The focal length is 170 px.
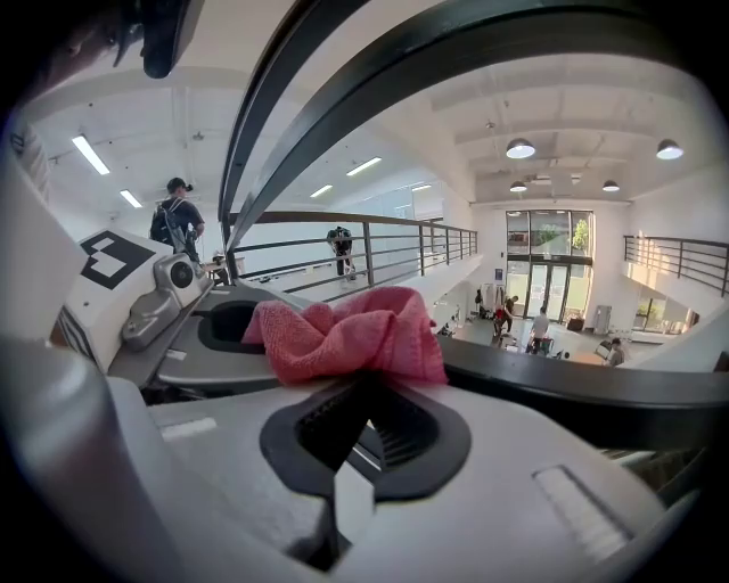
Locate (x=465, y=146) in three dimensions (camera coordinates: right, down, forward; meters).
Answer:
(2.480, -3.738, 3.420)

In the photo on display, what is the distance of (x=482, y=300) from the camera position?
242.20 inches

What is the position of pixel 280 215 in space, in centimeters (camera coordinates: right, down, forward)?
(-61.6, -49.8, 105.1)

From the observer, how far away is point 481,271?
6.14 metres

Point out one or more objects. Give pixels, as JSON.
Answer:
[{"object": "handrail", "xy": [591, 389]}, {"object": "crumpled cloth", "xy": [349, 334]}]

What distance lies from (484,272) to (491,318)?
184.5 cm

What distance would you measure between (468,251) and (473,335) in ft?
9.35

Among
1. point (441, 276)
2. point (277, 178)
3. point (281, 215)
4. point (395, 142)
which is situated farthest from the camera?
point (441, 276)

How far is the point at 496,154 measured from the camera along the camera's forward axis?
3432 millimetres

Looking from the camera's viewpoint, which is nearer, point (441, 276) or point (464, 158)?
point (441, 276)

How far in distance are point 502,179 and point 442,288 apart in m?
5.46

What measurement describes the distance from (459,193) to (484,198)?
2.03 meters

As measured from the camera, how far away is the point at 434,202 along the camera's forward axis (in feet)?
14.09

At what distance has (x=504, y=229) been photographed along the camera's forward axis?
5268 millimetres

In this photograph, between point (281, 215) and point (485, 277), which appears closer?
point (281, 215)

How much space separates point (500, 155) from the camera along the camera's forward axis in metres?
3.41

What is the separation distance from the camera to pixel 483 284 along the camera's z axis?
6130mm

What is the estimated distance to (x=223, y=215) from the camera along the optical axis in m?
0.65
